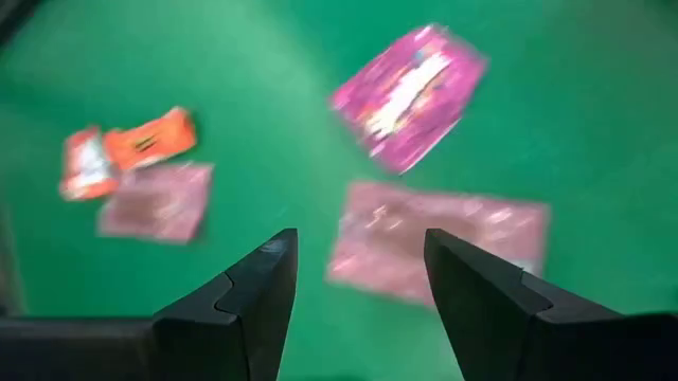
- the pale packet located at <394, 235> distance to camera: 8.0in
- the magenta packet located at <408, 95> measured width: 3.3in
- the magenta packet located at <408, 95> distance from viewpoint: 8.1in
